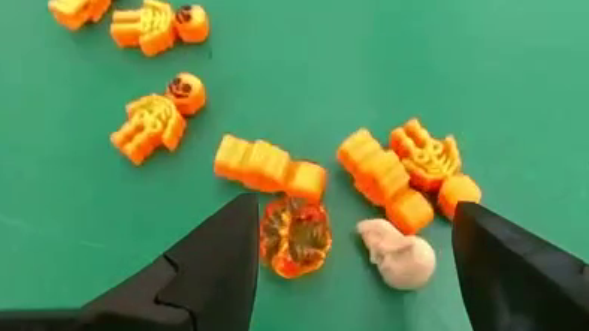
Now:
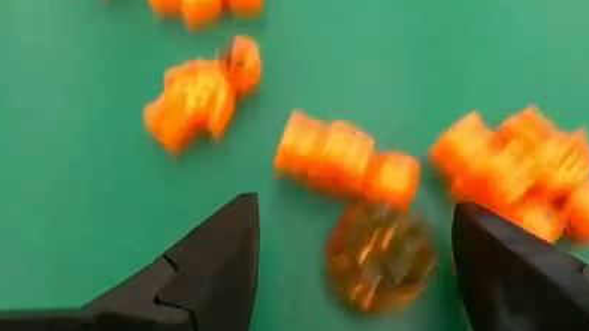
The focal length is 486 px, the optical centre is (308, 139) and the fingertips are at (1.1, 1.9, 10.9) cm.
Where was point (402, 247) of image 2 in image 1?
[312, 231]
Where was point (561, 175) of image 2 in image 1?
[432, 172]
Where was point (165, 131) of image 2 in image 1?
[128, 151]
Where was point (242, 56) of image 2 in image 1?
[188, 89]
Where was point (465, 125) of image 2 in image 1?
[358, 137]
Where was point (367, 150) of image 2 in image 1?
[282, 160]
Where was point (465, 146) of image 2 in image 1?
[358, 153]
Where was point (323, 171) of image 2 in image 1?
[249, 177]
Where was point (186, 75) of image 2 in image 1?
[143, 107]
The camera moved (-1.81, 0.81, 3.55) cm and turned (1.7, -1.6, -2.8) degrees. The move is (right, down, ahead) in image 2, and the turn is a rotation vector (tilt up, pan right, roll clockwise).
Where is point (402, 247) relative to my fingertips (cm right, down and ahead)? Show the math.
Match in image 1: (312, 231)
Lens distortion: small
Corrected for the turn = (312, 231) rotated by (-1.7, 1.6, 2.8) degrees = (321, 246)
Parallax in x = 321 − 402 = -81 px
Pixels from centre = 321 − 308 = 13 px
Depth = (focal length × move right − pixels from centre × move ahead) / parallax = (486 × (-1.81) − 13 × 3.55) / (-81) = (-879.66 − 46.15) / (-81) = -925.81 / (-81) = 11.4 cm
Right of the camera = (x − centre x) × depth / focal length = (402 − 308) × 11.4 / 486 = 2.2 cm
Down from the camera = (y − centre y) × depth / focal length = (247 − 139) × 11.4 / 486 = 2.5 cm
From the fingertips = (right, down, depth) − fingertips = (2.2, 2.5, 11.4) − (1.1, 1.9, 10.9) = (1.1, 0.6, 0.5) cm
Would closing now pinch that exact spot? yes
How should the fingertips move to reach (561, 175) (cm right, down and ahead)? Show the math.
Match in image 1: (432, 172)
Lens distortion: small
Corrected for the turn = (432, 172) rotated by (-1.7, 1.6, 2.8) degrees = (445, 193)
Parallax in x = 445 − 561 = -116 px
Pixels from centre = 445 − 308 = 137 px
Depth = (focal length × move right − pixels from centre × move ahead) / parallax = (486 × (-1.81) − 137 × 3.55) / (-116) = (-879.66 − 486.35) / (-116) = -1366.01 / (-116) = 11.8 cm
Right of the camera = (x − centre x) × depth / focal length = (561 − 308) × 11.8 / 486 = 6.1 cm
Down from the camera = (y − centre y) × depth / focal length = (175 − 139) × 11.8 / 486 = 0.9 cm
From the fingertips = (right, down, depth) − fingertips = (6.1, 0.9, 11.8) − (1.1, 1.9, 10.9) = (5.0, -1.0, 0.9) cm
Would closing now pinch that exact spot? no
